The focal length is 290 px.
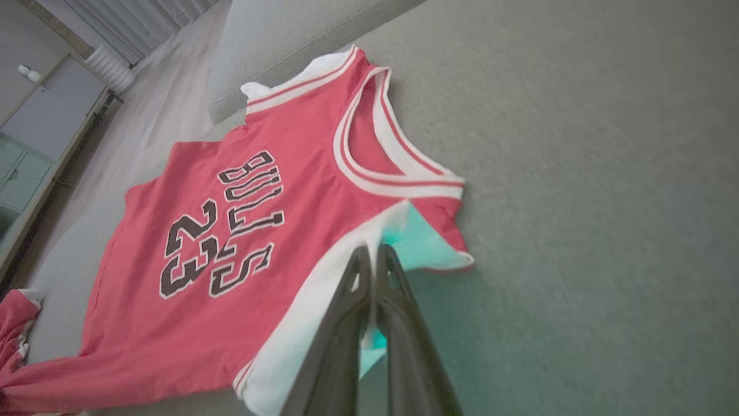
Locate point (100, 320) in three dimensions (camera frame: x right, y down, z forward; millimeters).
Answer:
(-281, 94, 285)

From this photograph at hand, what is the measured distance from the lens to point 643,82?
185mm

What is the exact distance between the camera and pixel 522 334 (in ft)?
0.515

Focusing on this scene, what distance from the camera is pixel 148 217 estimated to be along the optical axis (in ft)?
1.055

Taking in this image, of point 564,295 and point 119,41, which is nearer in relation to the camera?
point 564,295

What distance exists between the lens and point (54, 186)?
1.969 metres

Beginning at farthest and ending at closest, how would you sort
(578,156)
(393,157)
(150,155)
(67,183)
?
(67,183) > (150,155) > (393,157) > (578,156)

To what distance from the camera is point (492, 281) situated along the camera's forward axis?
0.562ft

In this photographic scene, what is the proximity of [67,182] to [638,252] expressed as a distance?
3159mm

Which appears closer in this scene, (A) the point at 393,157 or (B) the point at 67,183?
(A) the point at 393,157

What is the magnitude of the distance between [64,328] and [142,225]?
0.172 m

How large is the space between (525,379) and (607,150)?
149 mm

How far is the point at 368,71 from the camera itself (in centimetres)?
28.6

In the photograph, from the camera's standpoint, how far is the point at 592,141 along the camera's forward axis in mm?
181

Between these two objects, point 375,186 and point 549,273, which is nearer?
point 549,273

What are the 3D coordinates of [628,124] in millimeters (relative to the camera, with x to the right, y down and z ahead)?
(167, -68, 177)

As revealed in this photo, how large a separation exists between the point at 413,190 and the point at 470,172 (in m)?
0.043

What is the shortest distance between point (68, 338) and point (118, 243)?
123 millimetres

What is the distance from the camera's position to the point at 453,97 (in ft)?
0.791

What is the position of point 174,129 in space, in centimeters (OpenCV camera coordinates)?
(-112.6, -58.4, 160.8)

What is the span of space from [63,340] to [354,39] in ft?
2.075

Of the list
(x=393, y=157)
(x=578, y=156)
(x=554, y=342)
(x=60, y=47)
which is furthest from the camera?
(x=60, y=47)

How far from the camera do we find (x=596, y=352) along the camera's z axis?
0.142 metres
